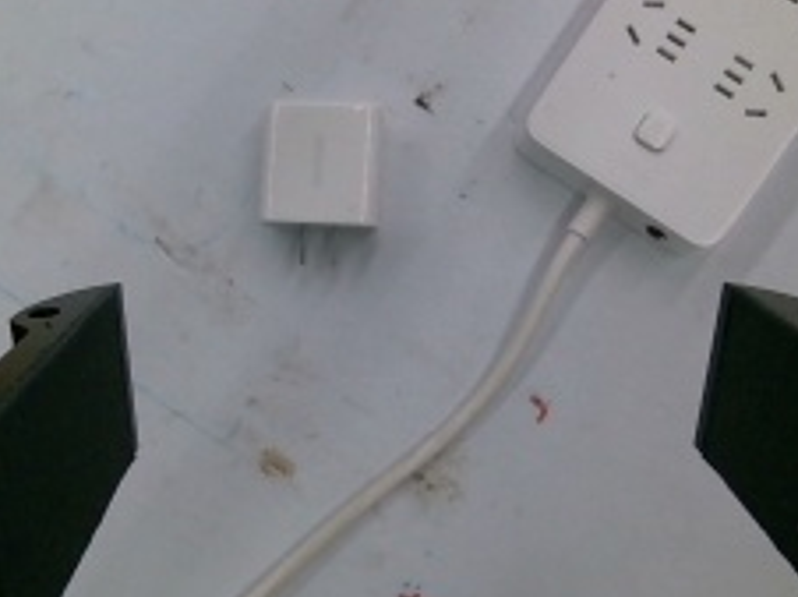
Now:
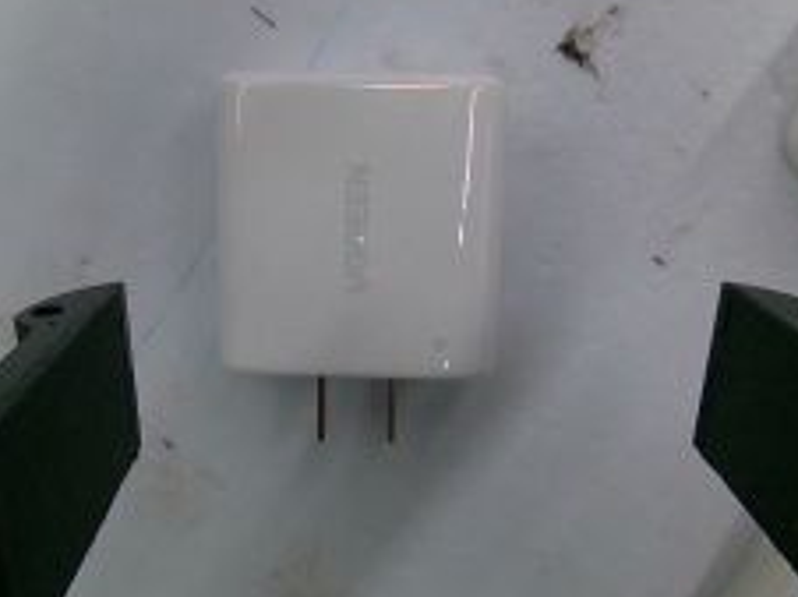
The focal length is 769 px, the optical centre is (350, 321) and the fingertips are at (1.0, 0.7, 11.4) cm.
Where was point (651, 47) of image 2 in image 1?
[456, 102]
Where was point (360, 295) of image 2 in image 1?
[319, 187]
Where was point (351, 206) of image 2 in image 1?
[317, 153]
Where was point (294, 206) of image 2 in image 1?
[294, 152]
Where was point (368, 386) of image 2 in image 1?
[324, 241]
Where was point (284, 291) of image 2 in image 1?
[288, 185]
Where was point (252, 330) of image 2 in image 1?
[274, 200]
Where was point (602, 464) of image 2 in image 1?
[440, 295]
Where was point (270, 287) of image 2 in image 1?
[282, 183]
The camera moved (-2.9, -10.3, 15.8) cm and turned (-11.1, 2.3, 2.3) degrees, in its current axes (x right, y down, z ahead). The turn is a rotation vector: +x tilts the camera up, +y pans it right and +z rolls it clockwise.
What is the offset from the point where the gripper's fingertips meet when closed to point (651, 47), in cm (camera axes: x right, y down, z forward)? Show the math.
In image 1: (456, 102)
Lens distortion: small
Corrected for the turn = (456, 102) rotated by (11.1, -2.3, -2.3) degrees = (419, -73)
Parallax in x = 419 − 651 = -232 px
Pixels from centre = 419 − 350 = 69 px
Depth = (focal length × move right − pixels from centre × move ahead) / parallax = (769 × (-2.9) − 69 × 15.8) / (-232) = (-2230.1 − 1090.2) / (-232) = -3320.3 / (-232) = 14.3 cm
Right of the camera = (x − centre x) × depth / focal length = (651 − 350) × 14.3 / 769 = 5.6 cm
Down from the camera = (y − centre y) × depth / focal length = (47 − 321) × 14.3 / 769 = -5.1 cm
From the fingertips = (right, down, depth) − fingertips = (5.6, -5.1, 14.3) − (1.0, 0.7, 11.4) = (4.6, -5.8, 2.9) cm
If I closed now, would that point be between the fingertips? no
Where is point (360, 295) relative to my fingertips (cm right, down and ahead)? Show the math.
In image 1: (319, 187)
Lens distortion: small
Corrected for the turn = (319, 187) rotated by (11.1, -2.3, -2.3) degrees = (277, 28)
Parallax in y = 28 − 295 = -267 px
Pixels from centre = 28 − 321 = -293 px
Depth = (focal length × move down − pixels from centre × move ahead) / parallax = (769 × (-10.3) − (-293) × 15.8) / (-267) = (-7920.7 − (-4629.4)) / (-267) = -3291.3 / (-267) = 12.3 cm
Right of the camera = (x − centre x) × depth / focal length = (360 − 350) × 12.3 / 769 = 0.2 cm
Down from the camera = (y − centre y) × depth / focal length = (295 − 321) × 12.3 / 769 = -0.4 cm
From the fingertips = (right, down, depth) − fingertips = (0.2, -0.4, 12.3) − (1.0, 0.7, 11.4) = (-0.8, -1.1, 0.9) cm
If I closed now, would that point be between the fingertips? maybe
